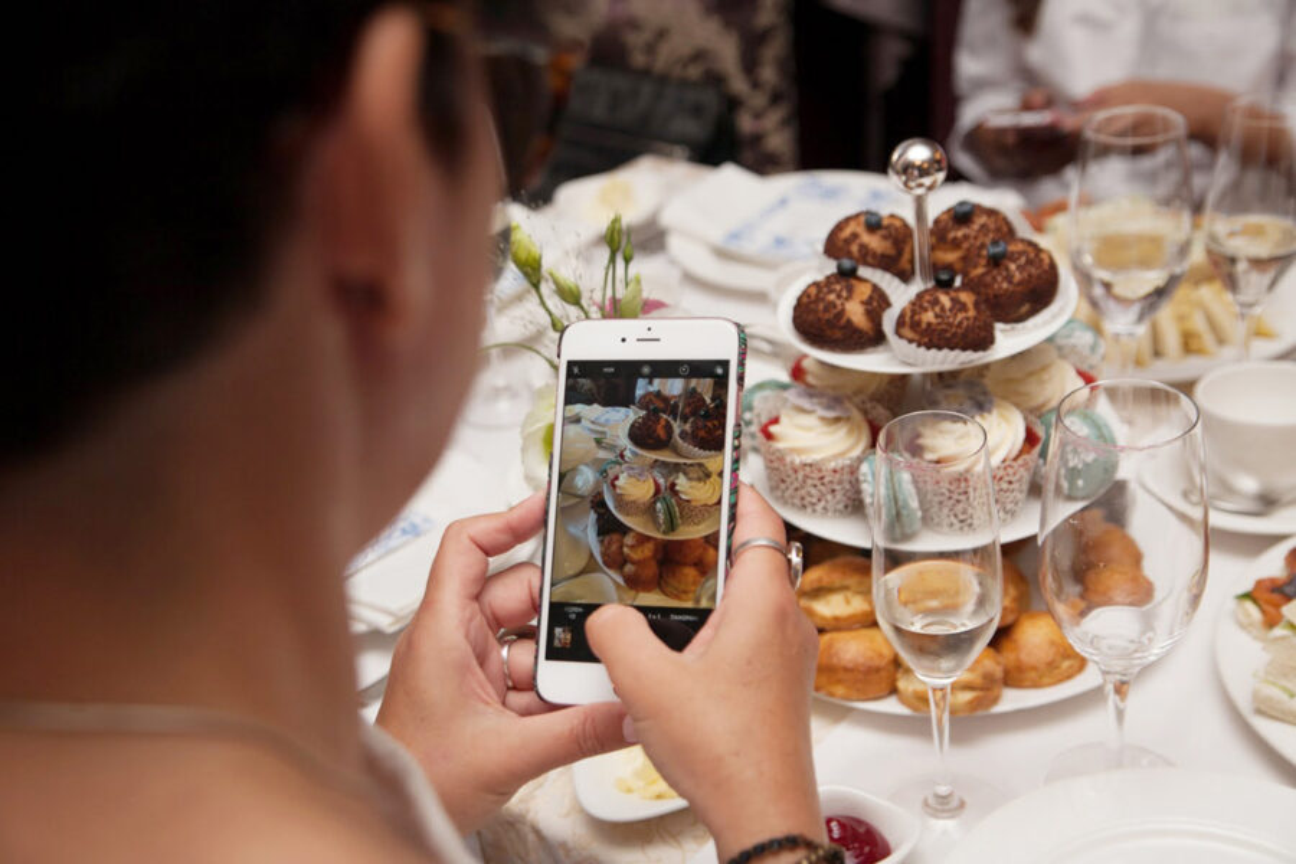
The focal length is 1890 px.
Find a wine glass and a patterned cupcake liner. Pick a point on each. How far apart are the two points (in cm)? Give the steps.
Wine glass: pixel (936, 566), depth ~ 80.3 cm
Patterned cupcake liner: pixel (962, 494), depth ~ 77.1 cm
Difference across the image ~ 3.2 cm
Depth difference = 80.3 - 77.1 = 3.2 cm
Total distance = sqrt(difference across the image**2 + depth difference**2) = sqrt(3.2**2 + 3.2**2) = 4.5 cm
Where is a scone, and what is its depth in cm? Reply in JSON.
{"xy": [962, 687], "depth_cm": 87.0}
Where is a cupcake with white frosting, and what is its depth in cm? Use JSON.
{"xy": [998, 442], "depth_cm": 91.8}
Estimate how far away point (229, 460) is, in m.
0.549
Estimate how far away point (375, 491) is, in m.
0.593
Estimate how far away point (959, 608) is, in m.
0.806
